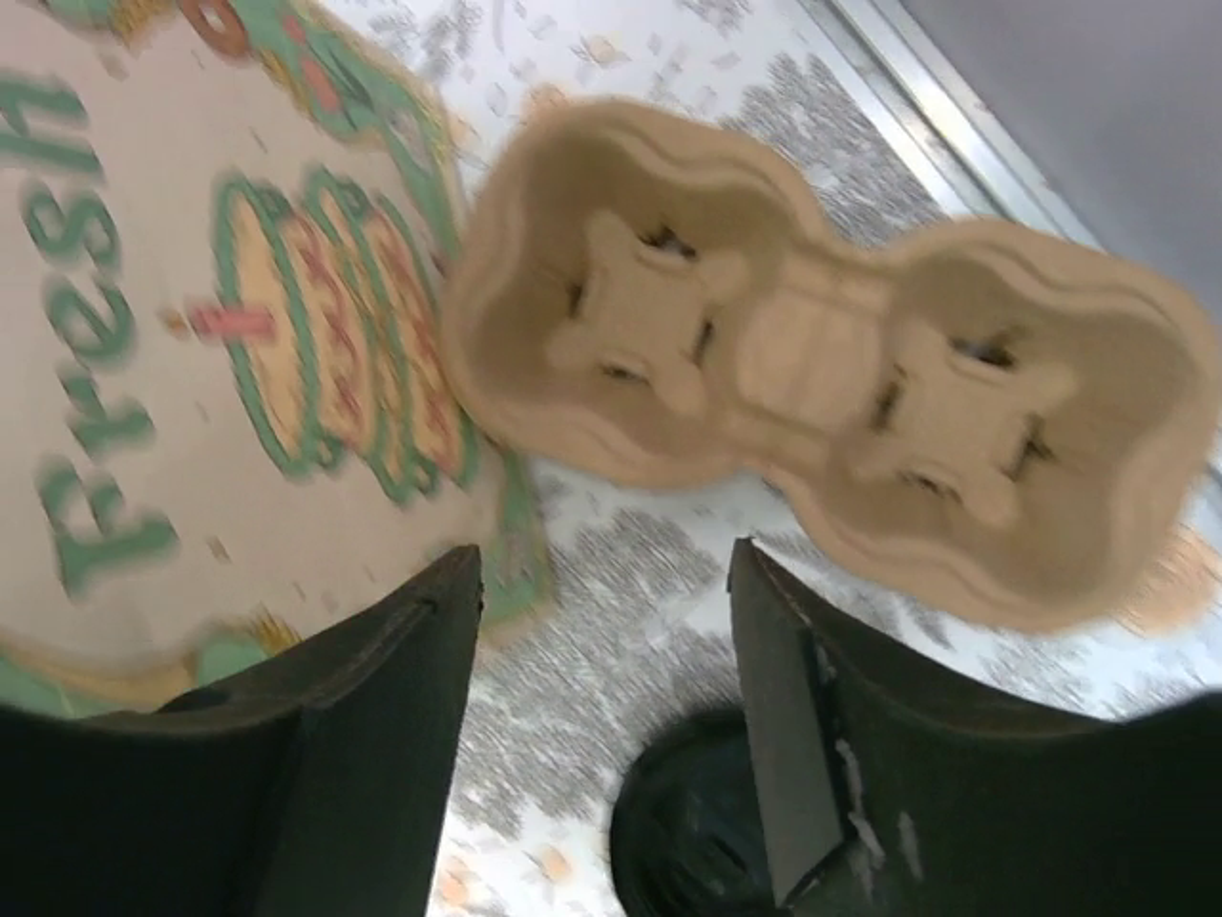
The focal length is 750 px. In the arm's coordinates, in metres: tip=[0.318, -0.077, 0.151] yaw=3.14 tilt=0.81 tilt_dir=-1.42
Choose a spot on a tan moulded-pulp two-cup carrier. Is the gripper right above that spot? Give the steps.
Tan moulded-pulp two-cup carrier: pixel (821, 363)
Where the gripper would land: (665, 489)
Offset right in the picture ~ 0.050 m
Offset up in the picture ~ 0.044 m
Picture right, in the arm's axes = (cos(yaw), sin(yaw)) = (cos(3.14), sin(3.14)) = (-1.000, 0.002)
Picture up, in the arm's axes = (-sin(yaw), cos(yaw)) = (-0.002, -1.000)
Move = offset right * picture right + offset up * picture up = 0.050 * (-1.000, 0.002) + 0.044 * (-0.002, -1.000) = (-0.050, -0.044) m
Target = tip + move = (0.318, -0.077) + (-0.050, -0.044) = (0.268, -0.121) m
Length of the move = sqrt((-0.050)**2 + (-0.044)**2) = 0.067 m
Lined up (within 0.02 m)? 0.067 >= 0.02, so no
